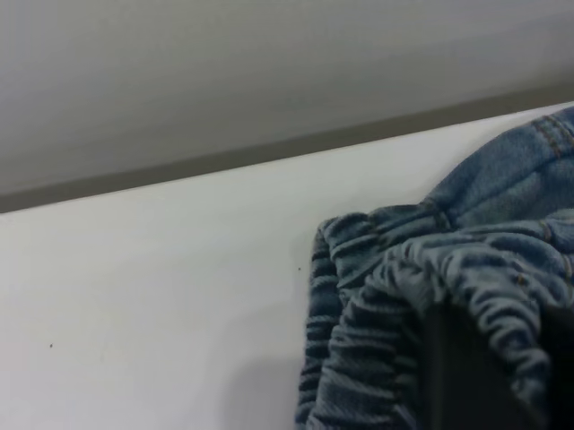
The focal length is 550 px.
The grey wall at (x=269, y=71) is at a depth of 9 inches.
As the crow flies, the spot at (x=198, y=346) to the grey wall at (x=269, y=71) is 5 inches.
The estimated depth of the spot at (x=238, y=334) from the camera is 7 inches.
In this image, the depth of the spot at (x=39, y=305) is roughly 8 inches.
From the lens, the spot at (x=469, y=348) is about 4 inches away.
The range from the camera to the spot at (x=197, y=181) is 8 inches.
